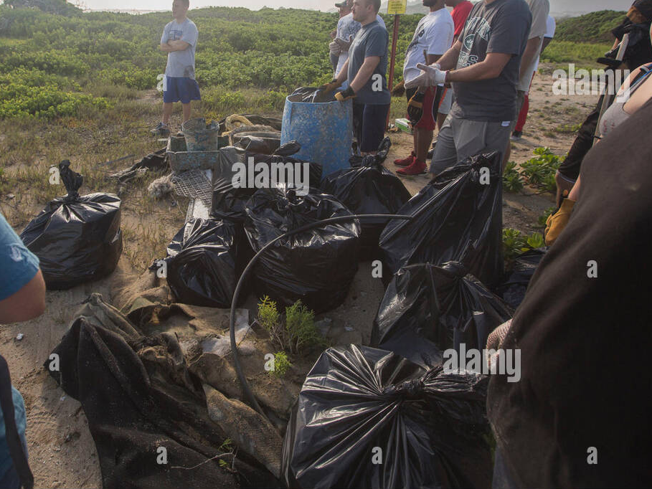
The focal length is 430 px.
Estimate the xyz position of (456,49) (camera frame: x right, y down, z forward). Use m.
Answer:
(1.02, -1.56, 3.46)

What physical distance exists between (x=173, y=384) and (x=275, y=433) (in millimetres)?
543

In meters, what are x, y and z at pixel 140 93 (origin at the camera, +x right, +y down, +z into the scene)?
(-4.27, -3.48, 9.21)

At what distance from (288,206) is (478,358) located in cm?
128

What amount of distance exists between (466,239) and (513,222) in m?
1.65

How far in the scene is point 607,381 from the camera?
80cm

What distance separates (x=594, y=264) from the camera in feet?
2.44

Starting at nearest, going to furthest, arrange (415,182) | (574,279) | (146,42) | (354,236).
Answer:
(574,279) < (354,236) < (415,182) < (146,42)

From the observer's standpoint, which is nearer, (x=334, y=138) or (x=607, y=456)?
(x=607, y=456)

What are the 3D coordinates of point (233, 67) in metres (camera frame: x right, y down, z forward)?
(-2.68, -5.15, 11.86)

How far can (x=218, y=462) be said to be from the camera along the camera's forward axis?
5.78ft

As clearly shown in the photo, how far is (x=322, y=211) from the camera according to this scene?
2.64 meters

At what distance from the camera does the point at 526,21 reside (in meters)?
2.82

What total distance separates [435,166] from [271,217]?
61.1 inches

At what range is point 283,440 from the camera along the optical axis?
1.79 metres

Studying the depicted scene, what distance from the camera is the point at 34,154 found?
16.8 feet

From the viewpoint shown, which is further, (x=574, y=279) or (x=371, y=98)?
(x=371, y=98)

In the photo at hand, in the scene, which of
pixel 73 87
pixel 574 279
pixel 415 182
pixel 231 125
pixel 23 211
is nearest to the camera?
pixel 574 279

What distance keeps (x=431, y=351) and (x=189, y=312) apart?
4.68ft

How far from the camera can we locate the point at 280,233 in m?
2.54

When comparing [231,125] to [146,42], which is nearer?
[231,125]

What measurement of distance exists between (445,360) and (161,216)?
9.62 feet
